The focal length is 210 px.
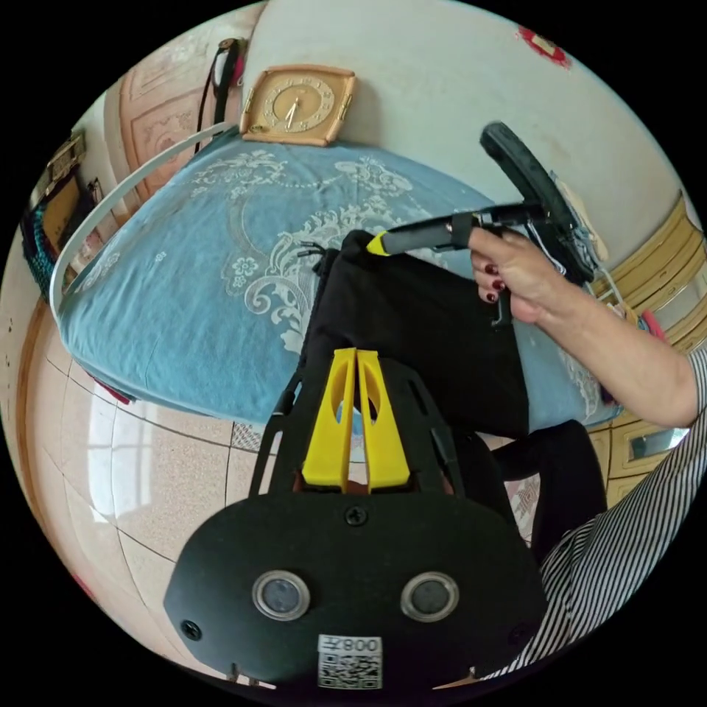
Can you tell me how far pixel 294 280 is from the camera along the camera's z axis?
0.311 m

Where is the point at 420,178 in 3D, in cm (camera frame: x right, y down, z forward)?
(25.3, -72.1, 60.9)

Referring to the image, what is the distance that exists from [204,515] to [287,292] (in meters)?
0.982

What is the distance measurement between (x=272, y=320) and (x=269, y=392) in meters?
0.102

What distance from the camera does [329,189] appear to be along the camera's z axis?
1.432ft

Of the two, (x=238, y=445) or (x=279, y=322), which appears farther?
(x=238, y=445)

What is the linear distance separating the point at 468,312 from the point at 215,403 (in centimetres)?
45.0

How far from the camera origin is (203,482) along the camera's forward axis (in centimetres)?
63.2

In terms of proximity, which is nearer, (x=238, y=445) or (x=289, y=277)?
(x=289, y=277)

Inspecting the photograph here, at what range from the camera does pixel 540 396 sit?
38.5 centimetres

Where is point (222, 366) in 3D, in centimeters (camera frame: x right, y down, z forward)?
(-17.6, 0.8, 23.9)

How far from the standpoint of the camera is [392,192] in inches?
19.99

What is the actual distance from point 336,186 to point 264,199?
0.668 feet

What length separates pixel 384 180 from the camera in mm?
530

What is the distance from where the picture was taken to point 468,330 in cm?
34.8

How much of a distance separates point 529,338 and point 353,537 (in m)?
0.632

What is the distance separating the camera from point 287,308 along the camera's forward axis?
29.0 centimetres

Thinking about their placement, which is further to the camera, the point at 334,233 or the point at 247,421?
the point at 334,233

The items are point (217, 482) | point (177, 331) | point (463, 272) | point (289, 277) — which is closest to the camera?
point (177, 331)

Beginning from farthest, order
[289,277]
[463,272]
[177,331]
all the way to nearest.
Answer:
[463,272] > [289,277] > [177,331]

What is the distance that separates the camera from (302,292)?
0.306 meters

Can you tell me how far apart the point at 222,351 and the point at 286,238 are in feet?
0.796

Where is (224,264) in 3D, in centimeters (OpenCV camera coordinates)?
(-22.4, -16.4, 28.8)
